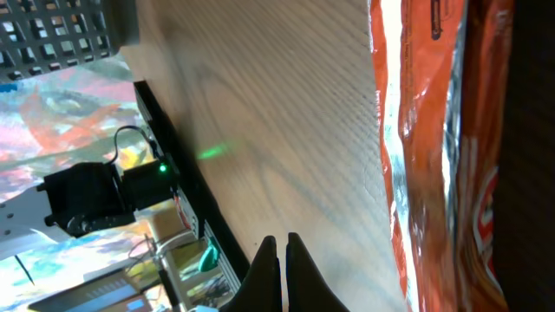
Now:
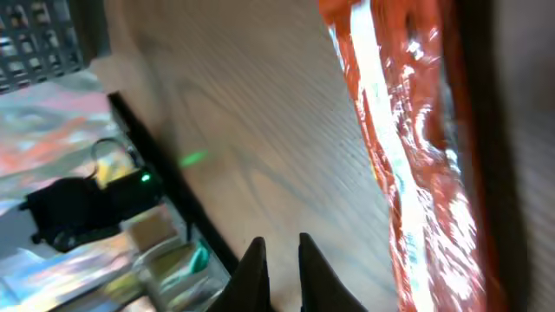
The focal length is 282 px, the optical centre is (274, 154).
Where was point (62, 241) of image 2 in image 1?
[74, 226]
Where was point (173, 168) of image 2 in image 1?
[191, 161]
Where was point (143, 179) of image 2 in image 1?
[160, 170]
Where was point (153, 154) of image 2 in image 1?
[172, 145]
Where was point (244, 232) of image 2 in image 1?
[254, 234]
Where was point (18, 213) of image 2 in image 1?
[36, 194]
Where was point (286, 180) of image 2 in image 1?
[302, 183]
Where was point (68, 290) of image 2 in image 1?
[94, 269]
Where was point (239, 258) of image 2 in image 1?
[251, 259]
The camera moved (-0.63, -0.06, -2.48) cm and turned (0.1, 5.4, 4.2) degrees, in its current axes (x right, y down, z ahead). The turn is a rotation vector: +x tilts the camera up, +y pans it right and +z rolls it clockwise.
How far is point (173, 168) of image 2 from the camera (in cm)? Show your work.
Same point in image 1: (191, 161)
Lens distortion: small
Without the rotation = (191, 161) rotated by (-0.1, -5.4, -4.2) degrees = (162, 169)
Disparity in x = 162 − 173 = -11 px
Pixels from centre = 162 − 274 = -112 px
Depth = (focal length × move right − pixels from centre × move ahead) / disparity = (282 × (-0.63) − (-112) × (-2.48)) / (-11) = (-177.66 − 277.76) / (-11) = -455.42 / (-11) = 41.4 cm
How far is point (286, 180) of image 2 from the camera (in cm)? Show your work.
Same point in image 1: (302, 183)
Lens distortion: small
Without the rotation = (302, 183) rotated by (-0.1, -5.4, -4.2) degrees = (277, 182)
Disparity in x = 277 − 286 = -9 px, too small to triangulate
Depth ≈ 20.9 cm
